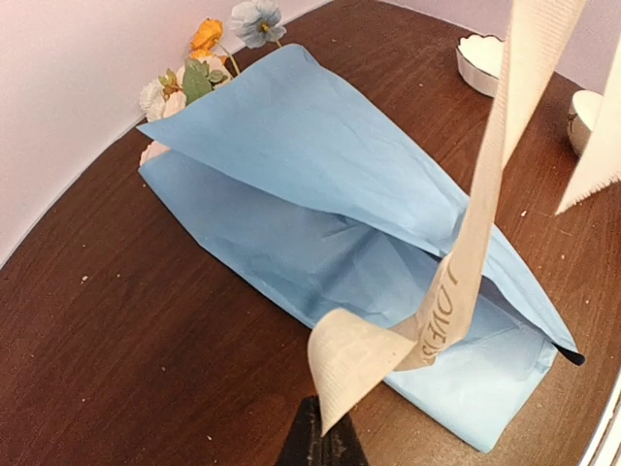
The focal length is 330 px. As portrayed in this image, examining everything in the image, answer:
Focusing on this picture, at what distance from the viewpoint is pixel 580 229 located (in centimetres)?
28.9

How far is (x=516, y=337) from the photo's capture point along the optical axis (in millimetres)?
224

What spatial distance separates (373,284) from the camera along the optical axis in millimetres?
269

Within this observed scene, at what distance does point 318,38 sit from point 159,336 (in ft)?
1.713

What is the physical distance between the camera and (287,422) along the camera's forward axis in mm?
239

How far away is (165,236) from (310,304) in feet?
0.599

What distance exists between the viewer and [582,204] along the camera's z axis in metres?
0.304

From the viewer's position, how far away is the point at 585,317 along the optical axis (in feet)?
0.807

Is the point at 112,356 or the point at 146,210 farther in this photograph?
the point at 146,210

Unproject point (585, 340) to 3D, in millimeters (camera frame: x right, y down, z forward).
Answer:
(261, 95, 236)

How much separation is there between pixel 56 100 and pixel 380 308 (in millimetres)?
501

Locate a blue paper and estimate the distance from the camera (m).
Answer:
(320, 185), 0.221 m

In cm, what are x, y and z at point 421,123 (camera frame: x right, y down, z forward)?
(12.8, -14.9, 37.6)

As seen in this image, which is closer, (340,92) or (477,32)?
(340,92)

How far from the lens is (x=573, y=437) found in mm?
197

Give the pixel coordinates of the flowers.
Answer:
(205, 58)

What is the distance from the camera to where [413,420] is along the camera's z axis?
23.0 cm

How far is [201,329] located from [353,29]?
54.7 centimetres

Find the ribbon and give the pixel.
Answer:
(456, 282)
